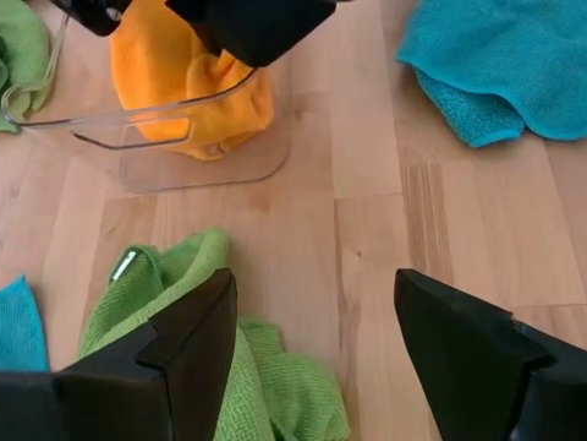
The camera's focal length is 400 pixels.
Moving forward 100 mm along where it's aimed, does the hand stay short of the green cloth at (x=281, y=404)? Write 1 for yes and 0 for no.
0
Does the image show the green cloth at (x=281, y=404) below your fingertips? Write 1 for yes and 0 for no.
1
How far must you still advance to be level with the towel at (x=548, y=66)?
182 mm
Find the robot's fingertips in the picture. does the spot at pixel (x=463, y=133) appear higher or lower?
higher
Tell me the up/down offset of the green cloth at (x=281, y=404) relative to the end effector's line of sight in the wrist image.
97 mm down
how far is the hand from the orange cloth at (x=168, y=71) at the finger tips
241 mm
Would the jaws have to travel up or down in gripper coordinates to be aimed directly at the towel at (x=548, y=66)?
up
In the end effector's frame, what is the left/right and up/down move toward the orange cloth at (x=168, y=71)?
92 mm left, 62 mm up
